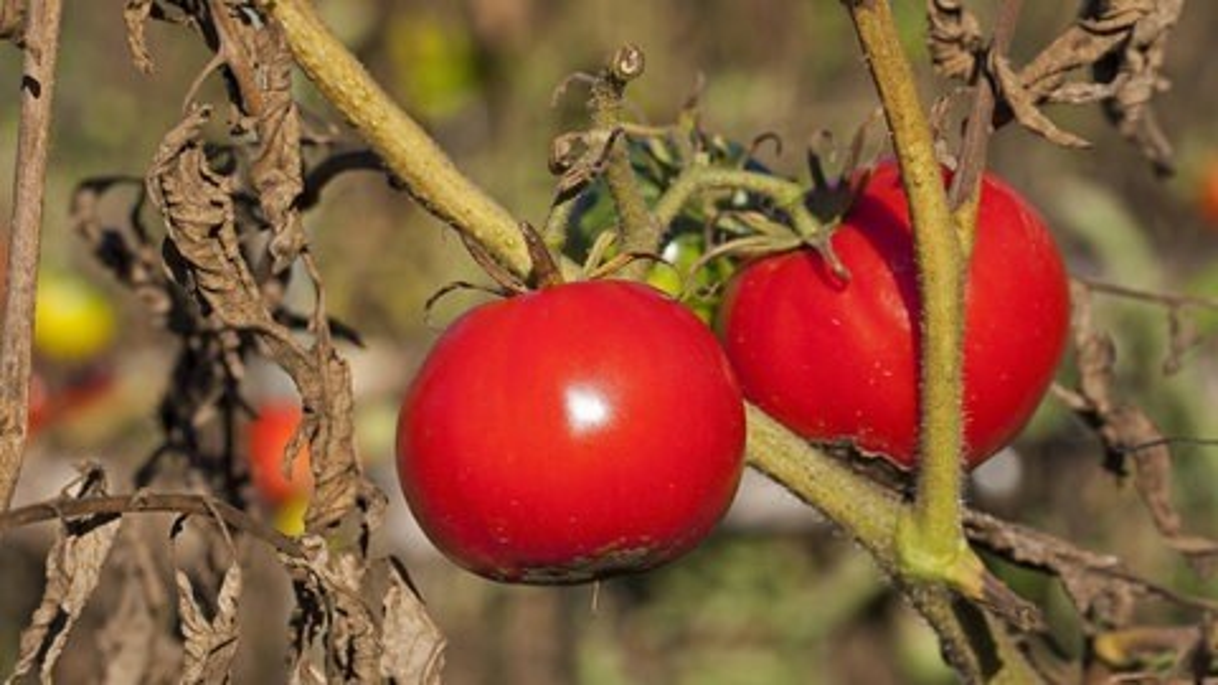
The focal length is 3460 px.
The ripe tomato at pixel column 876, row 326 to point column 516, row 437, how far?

Roughly 3.4 inches.

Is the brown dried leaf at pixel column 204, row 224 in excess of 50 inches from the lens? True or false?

False.

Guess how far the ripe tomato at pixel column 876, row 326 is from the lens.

Roughly 28.0 inches.

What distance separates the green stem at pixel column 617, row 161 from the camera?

Roughly 27.5 inches.

